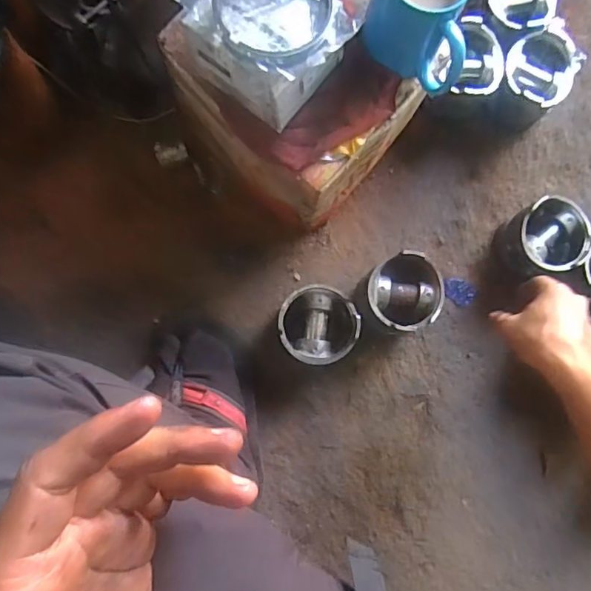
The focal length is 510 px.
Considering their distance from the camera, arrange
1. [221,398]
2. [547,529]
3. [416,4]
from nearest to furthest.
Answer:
[416,4] < [221,398] < [547,529]

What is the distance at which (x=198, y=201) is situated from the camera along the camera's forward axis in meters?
0.675

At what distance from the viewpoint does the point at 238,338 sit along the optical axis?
25.54 inches

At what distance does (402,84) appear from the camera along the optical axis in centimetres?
53.3

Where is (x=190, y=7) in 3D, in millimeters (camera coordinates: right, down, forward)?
(-87, -240, 459)

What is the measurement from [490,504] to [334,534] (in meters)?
0.219

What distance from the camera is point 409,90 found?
0.539 metres

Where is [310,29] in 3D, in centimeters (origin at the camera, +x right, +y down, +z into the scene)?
(1.4, -22.2, 45.4)

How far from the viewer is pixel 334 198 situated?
1.983 ft

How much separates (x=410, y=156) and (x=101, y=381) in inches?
20.93

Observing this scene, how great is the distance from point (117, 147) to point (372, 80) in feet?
1.104

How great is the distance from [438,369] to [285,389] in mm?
211

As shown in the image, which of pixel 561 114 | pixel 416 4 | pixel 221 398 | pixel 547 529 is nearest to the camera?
pixel 416 4

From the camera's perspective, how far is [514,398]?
27.25 inches

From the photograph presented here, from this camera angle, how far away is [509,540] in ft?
2.147

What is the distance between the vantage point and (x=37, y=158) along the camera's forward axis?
0.660 m

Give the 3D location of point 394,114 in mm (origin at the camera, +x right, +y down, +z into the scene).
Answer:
(101, -181, 532)

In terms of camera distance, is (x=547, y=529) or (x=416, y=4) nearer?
(x=416, y=4)

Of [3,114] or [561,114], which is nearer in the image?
[3,114]

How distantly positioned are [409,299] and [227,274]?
235mm

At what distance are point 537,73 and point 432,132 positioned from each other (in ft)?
0.490

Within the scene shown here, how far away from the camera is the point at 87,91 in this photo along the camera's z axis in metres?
0.645

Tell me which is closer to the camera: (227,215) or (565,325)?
(565,325)
